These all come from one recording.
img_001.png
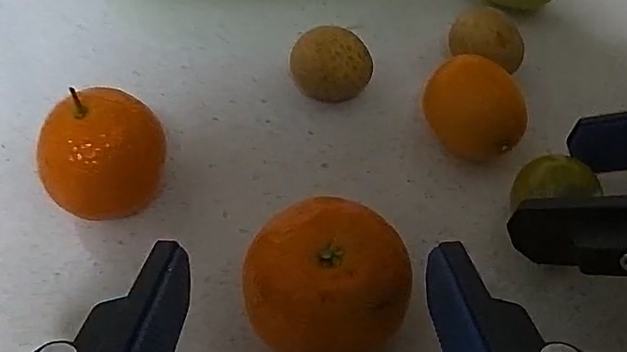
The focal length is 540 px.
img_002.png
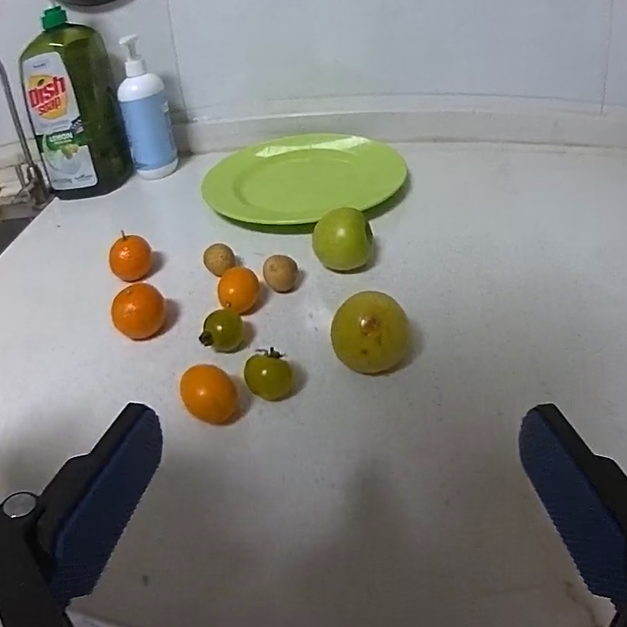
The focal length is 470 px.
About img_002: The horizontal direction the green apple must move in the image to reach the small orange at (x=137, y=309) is left.
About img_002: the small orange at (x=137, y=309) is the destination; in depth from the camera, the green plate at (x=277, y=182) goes closer
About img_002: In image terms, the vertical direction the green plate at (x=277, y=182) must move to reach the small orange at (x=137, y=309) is down.
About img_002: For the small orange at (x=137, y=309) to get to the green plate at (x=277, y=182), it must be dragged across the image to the right.
